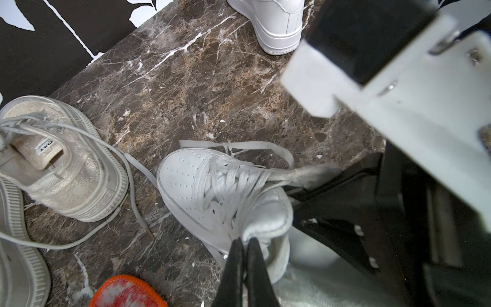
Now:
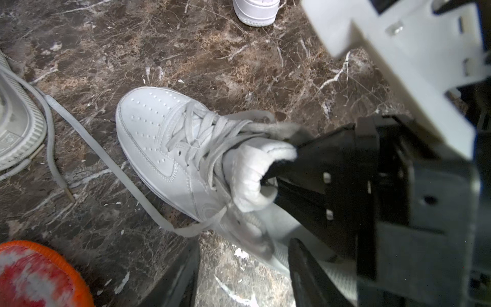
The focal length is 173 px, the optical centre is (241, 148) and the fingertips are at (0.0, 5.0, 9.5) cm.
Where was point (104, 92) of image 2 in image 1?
[164, 143]
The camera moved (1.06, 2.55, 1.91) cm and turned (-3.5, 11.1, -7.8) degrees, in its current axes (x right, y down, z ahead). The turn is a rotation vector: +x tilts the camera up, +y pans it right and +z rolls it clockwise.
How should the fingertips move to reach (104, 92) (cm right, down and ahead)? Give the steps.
Match in image 1: (164, 143)
Lens distortion: small, but non-square pixels can throw off triangulation
Depth by eye ≈ 23.1 cm
Right of the camera ≈ -18.3 cm
Down from the camera ≈ -7.0 cm
Offset = (right, down, depth) - fingertips = (-18.3, -7.0, 23.1) - (0.0, 5.0, 9.5) = (-18.3, -12.0, 13.6) cm
Between the fingers? no
